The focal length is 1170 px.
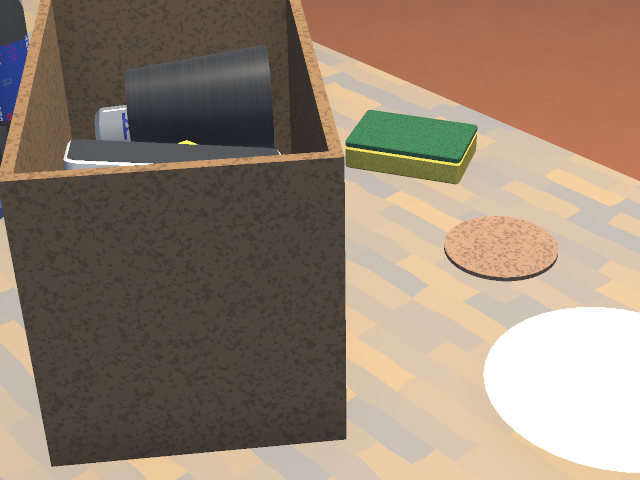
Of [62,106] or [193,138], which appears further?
[62,106]

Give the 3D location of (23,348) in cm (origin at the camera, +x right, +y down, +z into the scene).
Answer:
(-22.7, 8.3, 89.4)

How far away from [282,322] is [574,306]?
0.959ft

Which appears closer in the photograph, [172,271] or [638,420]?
[172,271]

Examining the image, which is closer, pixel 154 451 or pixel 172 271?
pixel 172 271

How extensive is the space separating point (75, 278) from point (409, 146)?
0.469 meters

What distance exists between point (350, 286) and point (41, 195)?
0.344 meters

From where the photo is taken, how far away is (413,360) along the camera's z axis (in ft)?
2.864

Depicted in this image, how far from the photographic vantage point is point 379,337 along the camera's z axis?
898 mm

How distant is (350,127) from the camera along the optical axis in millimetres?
1197

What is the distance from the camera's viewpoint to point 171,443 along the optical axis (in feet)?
2.575

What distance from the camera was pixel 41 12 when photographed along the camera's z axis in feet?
2.904

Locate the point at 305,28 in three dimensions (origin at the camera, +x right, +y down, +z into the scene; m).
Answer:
(-0.011, -0.154, 0.849)

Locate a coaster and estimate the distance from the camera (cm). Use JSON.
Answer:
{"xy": [501, 248], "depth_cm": 99.3}

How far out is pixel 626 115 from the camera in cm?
272.4

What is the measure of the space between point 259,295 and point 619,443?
267 millimetres

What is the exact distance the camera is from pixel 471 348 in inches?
34.80

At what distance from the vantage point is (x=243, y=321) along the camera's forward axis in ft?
2.420
